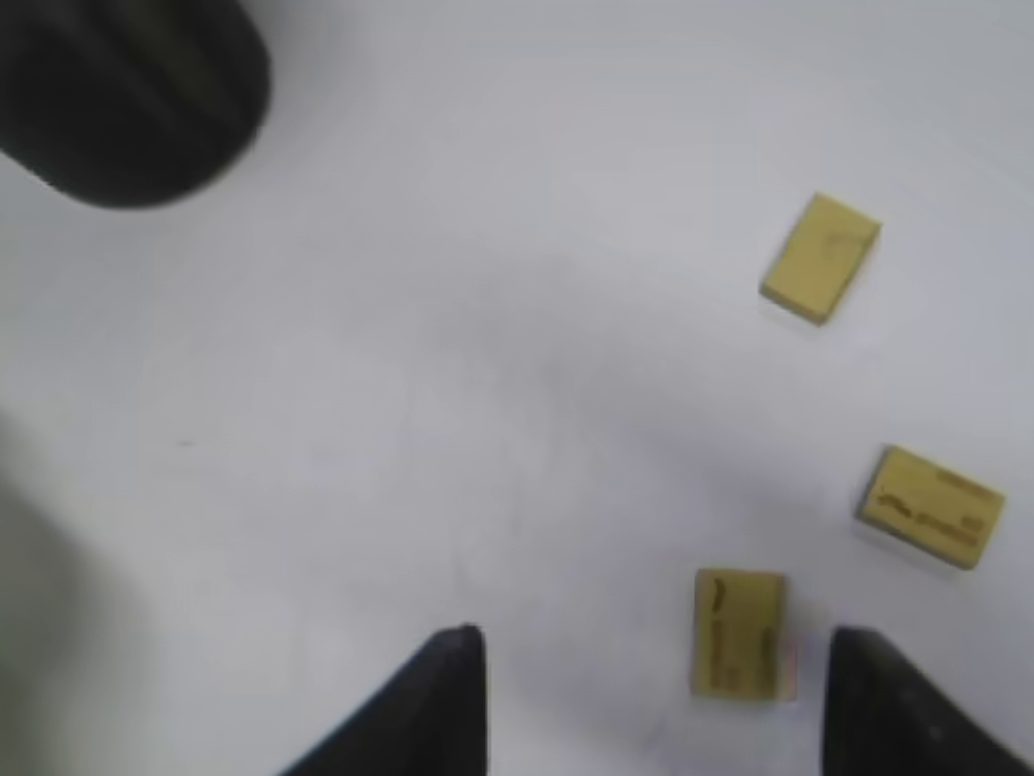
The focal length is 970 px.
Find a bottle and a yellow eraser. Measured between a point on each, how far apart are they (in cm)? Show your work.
Bottle: pixel (133, 99), depth ≈ 25.3 cm
Yellow eraser: pixel (831, 241), depth ≈ 25.7 cm
Difference in the image plane ≈ 18.5 cm
Depth difference = 25.7 - 25.3 = 0.4 cm
Straight-line distance = sqrt(difference in the image plane^2 + depth difference^2) = sqrt(18.5^2 + 0.4^2) = 18.5 cm
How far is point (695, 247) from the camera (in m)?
0.267
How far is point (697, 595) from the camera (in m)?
0.249
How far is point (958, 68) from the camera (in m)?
0.275
